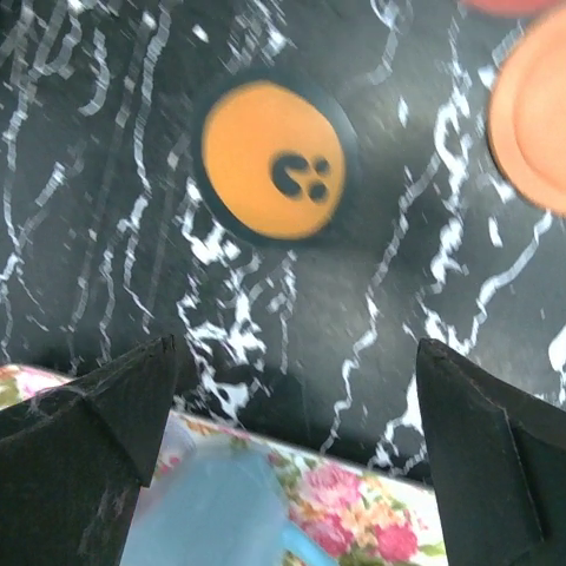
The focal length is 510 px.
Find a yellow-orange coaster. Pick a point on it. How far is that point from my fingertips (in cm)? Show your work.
Where the fingertips would meet: pixel (292, 348), depth ≈ 14.9 cm
Yellow-orange coaster: pixel (275, 138), depth ≈ 24.5 cm
Ahead = object depth - fingertip depth = 24.5 - 14.9 = 9.6 cm
Right of the fingertips ≈ -1.3 cm
Down from the fingertips ≈ -8.9 cm
Total distance = √(ahead² + right² + down²) = √(9.6² + (-1.3)² + (-8.9)²) = 13.2 cm
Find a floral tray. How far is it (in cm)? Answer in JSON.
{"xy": [364, 513], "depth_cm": 28.4}
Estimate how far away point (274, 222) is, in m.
0.255
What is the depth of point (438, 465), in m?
0.124
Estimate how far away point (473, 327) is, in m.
0.250
